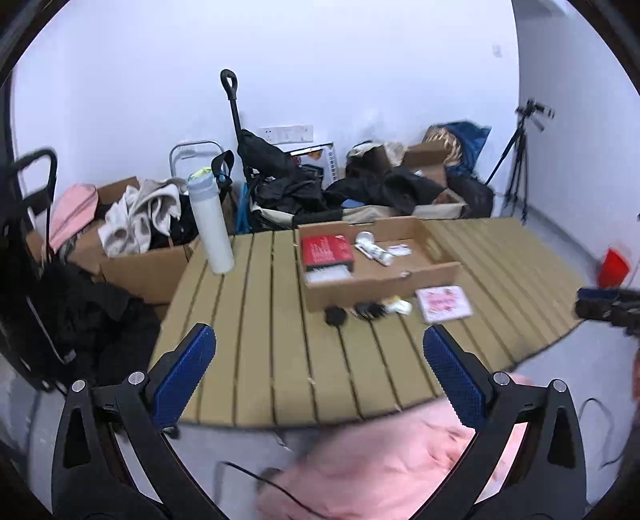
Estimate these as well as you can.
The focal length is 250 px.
**what depth is pixel (237,340) at
Answer in metres.**
0.395 m

**Tell me the distance from the viewpoint to pixel (259,125). Answer in metres.**
1.002 m

**is pixel (408,320) more distant from the lens than pixel (324,238)
(Y/N)**
N

**What's the z-distance of pixel (225,197) from the camera (metres)?**
0.918 m

**Out of pixel (449,373) and pixel (341,395), which one is the farther away?**
Pixel (341,395)

**What's the 3D distance pixel (324,238) to pixel (408,320) (metres)?**
0.270 m

**How far apart are pixel (225,197) and pixel (237,340) in real space, point to point (metres)?**
0.685 m

